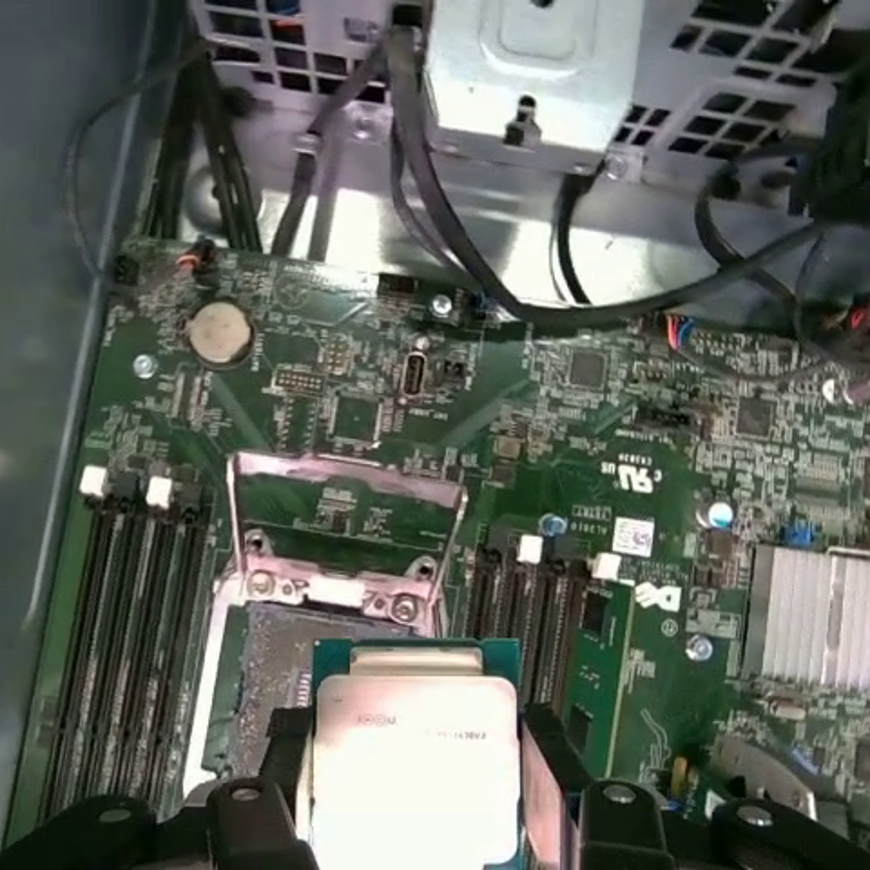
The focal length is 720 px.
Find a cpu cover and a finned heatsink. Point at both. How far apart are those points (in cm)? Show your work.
Cpu cover: pixel (343, 475), depth ~ 23.7 cm
Finned heatsink: pixel (823, 618), depth ~ 22.5 cm
Offset in the image plane ~ 15.8 cm
Depth offset = 23.7 - 22.5 = 1.2 cm
Straight-line distance = sqrt(offset in the image plane**2 + depth offset**2) = sqrt(15.8**2 + 1.2**2) = 15.8 cm
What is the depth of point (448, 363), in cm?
23.4
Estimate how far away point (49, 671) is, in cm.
22.9
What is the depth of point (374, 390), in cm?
24.0
